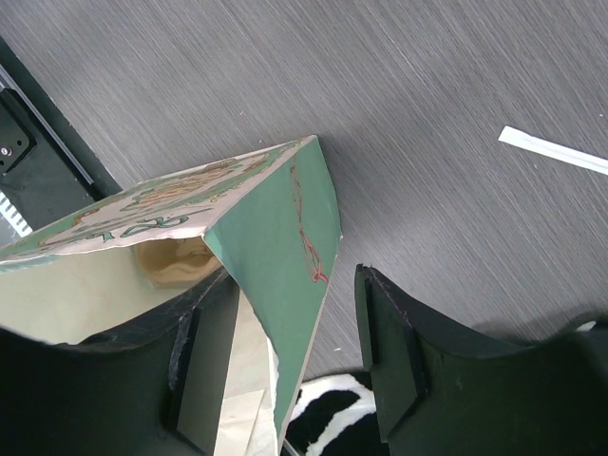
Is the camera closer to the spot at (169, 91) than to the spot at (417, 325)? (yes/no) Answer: no
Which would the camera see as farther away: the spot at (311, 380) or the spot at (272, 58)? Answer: spot at (311, 380)
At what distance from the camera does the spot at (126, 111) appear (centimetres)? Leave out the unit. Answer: 41.3
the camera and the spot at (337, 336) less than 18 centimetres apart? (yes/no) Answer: no
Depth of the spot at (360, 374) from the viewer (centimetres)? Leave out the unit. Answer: 42.9
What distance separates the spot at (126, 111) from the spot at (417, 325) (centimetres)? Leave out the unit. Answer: 42.6
